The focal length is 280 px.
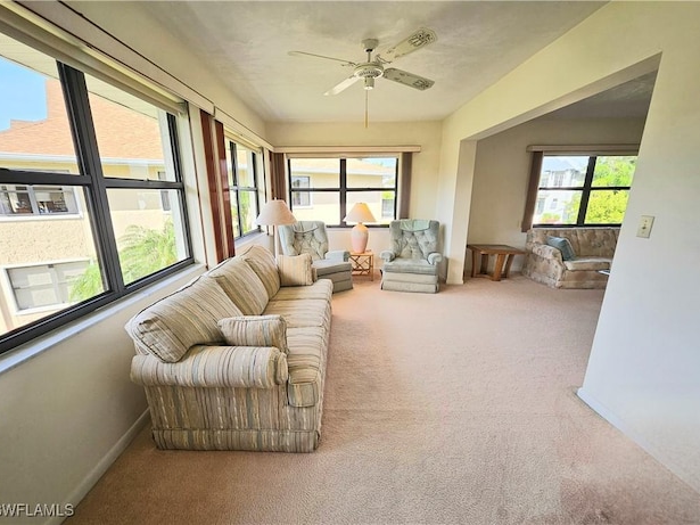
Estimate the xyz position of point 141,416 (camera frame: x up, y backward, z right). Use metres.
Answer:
(-0.90, -1.66, -1.22)

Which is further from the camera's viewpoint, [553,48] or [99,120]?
[553,48]

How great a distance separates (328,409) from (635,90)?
4342mm

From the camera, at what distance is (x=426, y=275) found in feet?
12.5

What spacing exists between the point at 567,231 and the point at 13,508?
5863mm

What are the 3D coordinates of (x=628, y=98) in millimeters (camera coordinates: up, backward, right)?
(1890, -3187, 3217)

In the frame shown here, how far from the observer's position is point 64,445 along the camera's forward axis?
121 cm

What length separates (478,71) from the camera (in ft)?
8.16

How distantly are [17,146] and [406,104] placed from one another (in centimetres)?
344

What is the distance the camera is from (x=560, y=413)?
1741mm

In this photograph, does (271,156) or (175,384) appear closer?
(175,384)

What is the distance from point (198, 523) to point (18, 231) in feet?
4.74

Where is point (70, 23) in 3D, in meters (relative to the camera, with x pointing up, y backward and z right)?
(1.02, -1.21, -1.19)

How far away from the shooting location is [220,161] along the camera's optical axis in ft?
8.87

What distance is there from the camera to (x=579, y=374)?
2.12 m

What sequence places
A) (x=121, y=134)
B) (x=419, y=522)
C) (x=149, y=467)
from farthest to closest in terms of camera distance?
(x=121, y=134) > (x=149, y=467) > (x=419, y=522)

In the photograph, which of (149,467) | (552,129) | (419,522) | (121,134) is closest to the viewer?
(419,522)

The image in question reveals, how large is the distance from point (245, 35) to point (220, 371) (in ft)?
6.98

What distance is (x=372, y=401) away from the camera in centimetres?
186

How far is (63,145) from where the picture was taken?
1384 millimetres

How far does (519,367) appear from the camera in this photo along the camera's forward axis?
2221 mm

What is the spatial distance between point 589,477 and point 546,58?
2664mm

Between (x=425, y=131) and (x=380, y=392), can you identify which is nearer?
(x=380, y=392)
